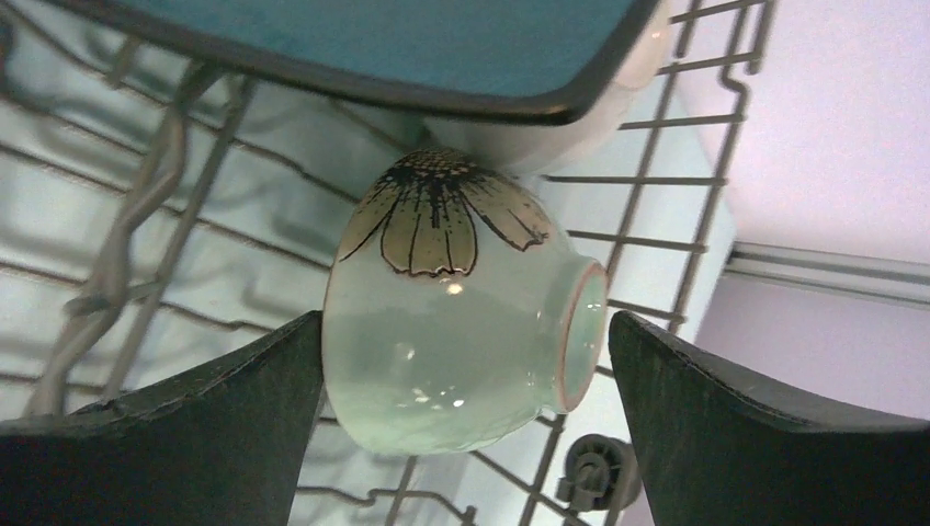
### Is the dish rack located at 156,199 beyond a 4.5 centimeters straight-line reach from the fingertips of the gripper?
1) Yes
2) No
1)

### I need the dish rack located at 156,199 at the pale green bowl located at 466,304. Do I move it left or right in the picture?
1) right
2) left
1)

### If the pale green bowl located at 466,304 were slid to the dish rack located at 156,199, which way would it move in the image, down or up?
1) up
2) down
1)

